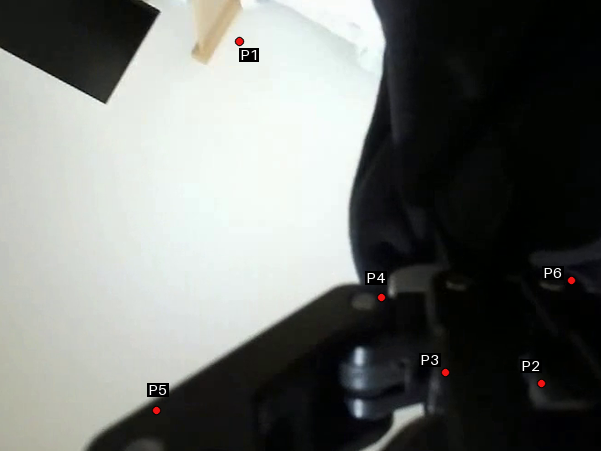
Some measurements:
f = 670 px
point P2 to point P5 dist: 6.3 cm
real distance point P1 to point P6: 211.0 cm
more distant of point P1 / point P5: Point P1
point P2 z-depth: 11.2 cm
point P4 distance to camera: 12.4 cm
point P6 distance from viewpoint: 12.8 cm
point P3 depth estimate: 9.5 cm
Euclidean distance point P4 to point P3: 3.0 cm
